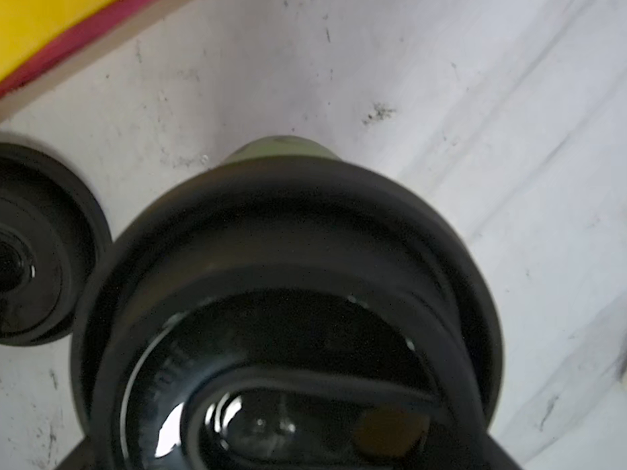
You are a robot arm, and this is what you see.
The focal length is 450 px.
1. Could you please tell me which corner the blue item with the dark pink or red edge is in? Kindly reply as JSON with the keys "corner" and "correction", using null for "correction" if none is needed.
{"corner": "top left", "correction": "The item with the dark pink or red edge is yellow, not blue."}
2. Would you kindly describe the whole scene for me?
A large, glossy black round object fills the lower middle of the view, with a bit of something pale green showing behind it. Another round black piece lies to its left on a whitish surface with grey streaks and dark marks. A yellow item with a dark pink or red edge is partly visible in the top left corner.
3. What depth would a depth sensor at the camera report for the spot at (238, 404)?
about 82 mm
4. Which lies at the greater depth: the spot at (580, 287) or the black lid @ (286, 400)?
the spot at (580, 287)
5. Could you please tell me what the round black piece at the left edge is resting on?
A whitish, marked surface
